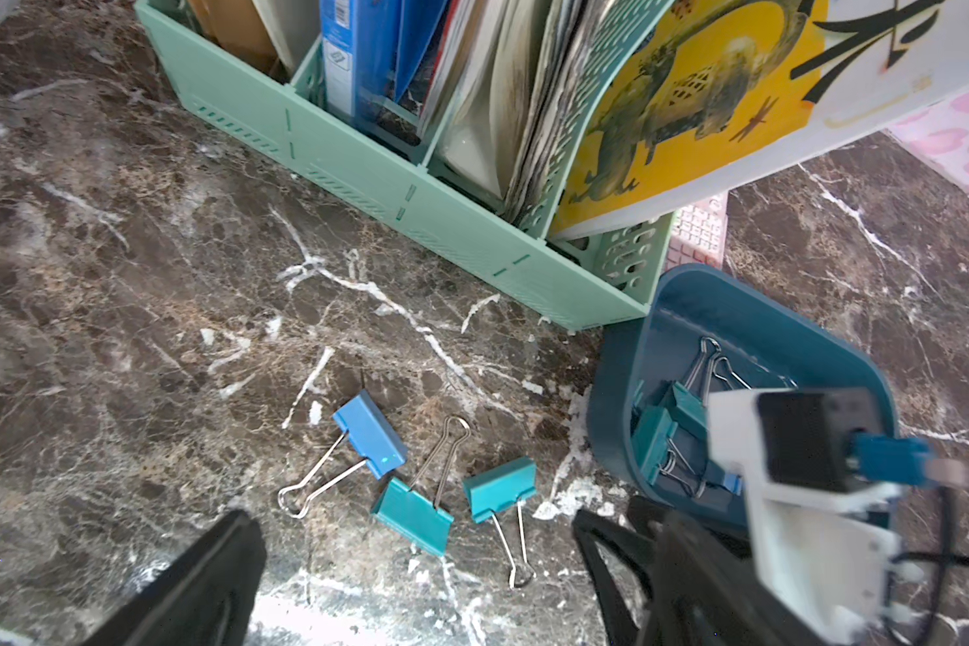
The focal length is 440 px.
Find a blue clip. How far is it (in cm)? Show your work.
Pixel: (371, 434)
Edges: (278, 501), (388, 423)
Apparent size = sqrt((388 - 278)^2 + (501 - 423)^2) = 135 px
Actual size: about 8.3 cm
Depth = focal length * actual size / apparent size = 440 * 8.3 / 135 = 27.1 cm
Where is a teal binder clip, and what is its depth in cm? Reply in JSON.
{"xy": [414, 516], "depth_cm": 28.6}
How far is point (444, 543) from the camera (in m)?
0.284
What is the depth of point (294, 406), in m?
0.289
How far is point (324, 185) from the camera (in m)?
0.315
